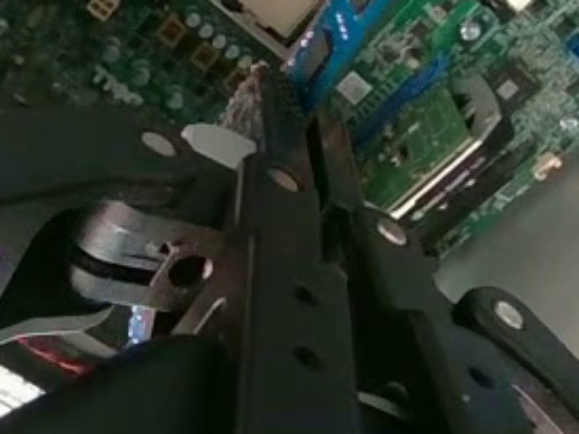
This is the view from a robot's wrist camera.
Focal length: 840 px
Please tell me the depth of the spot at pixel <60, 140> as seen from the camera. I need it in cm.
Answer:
About 10.6cm.
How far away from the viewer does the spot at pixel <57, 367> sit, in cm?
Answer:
26.7cm.
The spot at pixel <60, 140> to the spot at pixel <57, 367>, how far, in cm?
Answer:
Looks like 17.8cm.
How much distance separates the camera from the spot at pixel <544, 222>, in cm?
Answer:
Its depth is about 39.0cm.
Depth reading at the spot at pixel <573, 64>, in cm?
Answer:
Depth: 37.1cm.
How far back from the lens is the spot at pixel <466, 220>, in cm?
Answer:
It's 41.2cm away.
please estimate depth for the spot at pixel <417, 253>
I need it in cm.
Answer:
Roughly 13.0cm.
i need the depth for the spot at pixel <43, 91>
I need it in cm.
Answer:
37.3cm from the camera.
